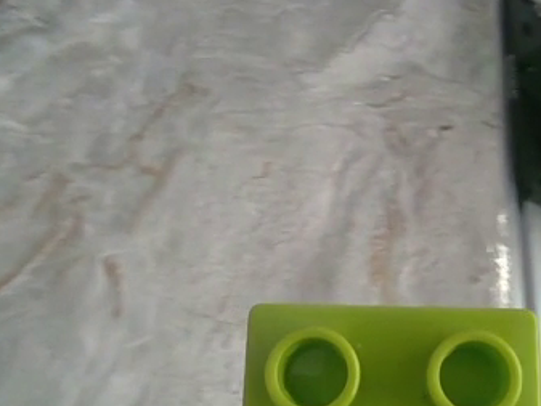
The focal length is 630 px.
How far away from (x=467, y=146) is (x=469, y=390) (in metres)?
0.33

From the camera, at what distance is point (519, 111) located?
0.40 metres

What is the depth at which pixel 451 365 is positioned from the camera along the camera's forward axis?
0.204ft

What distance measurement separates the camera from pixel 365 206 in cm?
30.9

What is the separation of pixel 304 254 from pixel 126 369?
9.2 cm

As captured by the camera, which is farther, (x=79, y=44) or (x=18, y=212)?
(x=79, y=44)

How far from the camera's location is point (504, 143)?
389 millimetres

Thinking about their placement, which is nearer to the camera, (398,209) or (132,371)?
(132,371)

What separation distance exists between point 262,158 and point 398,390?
23.9cm

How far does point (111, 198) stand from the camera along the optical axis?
0.25 metres

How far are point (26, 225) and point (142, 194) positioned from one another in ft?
0.14

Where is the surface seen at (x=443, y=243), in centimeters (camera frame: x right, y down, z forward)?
(9.0, 2.1, 32.0)

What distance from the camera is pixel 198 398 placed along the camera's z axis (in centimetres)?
22.6

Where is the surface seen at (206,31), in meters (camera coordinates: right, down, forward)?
(-0.029, -0.082, 0.321)

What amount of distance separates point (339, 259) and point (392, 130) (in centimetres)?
9.6

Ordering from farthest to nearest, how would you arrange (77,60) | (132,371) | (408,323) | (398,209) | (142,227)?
(398,209)
(77,60)
(142,227)
(132,371)
(408,323)

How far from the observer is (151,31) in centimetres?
30.5

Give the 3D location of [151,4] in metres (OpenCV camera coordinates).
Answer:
(-0.053, -0.091, 0.314)

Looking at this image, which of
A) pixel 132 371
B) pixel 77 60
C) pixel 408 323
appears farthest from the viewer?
pixel 77 60

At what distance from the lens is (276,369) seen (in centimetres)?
6.1

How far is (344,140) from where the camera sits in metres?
0.33

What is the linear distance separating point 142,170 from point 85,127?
0.03m

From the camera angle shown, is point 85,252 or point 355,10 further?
point 355,10
